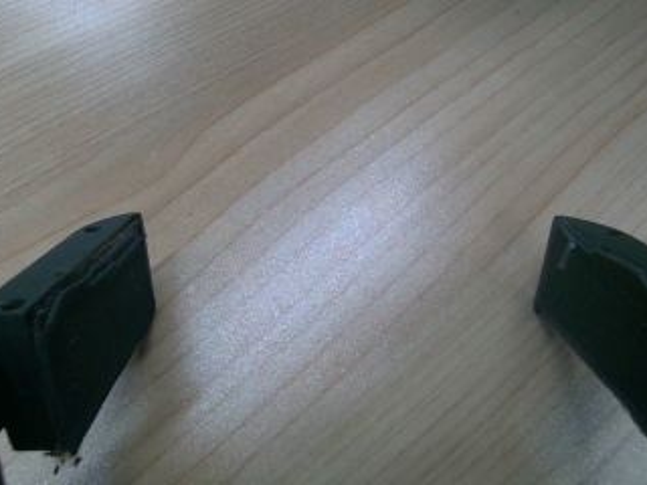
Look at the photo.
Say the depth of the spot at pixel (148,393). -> Close to 3.6 inches.
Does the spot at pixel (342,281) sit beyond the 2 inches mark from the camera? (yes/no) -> yes
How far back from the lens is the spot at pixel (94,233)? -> It's about 3.0 inches away.
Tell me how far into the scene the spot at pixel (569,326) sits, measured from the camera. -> The spot at pixel (569,326) sits about 3.1 inches away.
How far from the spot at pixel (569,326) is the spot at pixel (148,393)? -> They're about 3.3 inches apart.
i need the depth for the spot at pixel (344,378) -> The spot at pixel (344,378) sits about 3.7 inches away.
